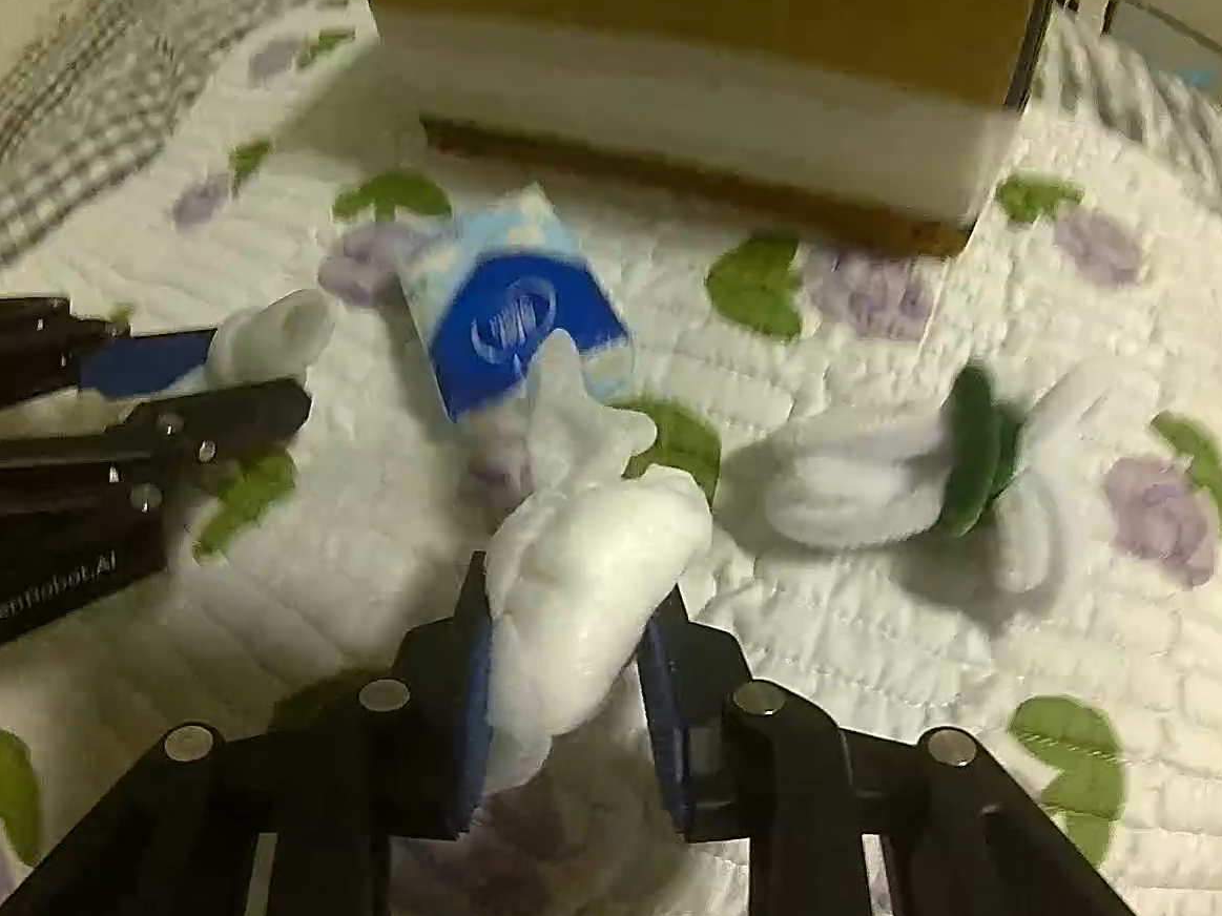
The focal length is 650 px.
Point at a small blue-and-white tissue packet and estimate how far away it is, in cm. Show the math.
Location: (503, 280)
Endpoints: (424, 344), (597, 282)
Size in the image = sqrt((597 - 424)**2 + (344 - 282)**2) = 184 px
True size ~ 5.1 cm
Distance from the camera = focal length * true size / size in the image = 650 * 5.1 / 184 = 18.0 cm
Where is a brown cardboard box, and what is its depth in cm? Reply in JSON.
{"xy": [830, 67], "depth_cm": 14.1}
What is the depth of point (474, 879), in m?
0.106
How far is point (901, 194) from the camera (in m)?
0.165
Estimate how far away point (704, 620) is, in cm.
13.6
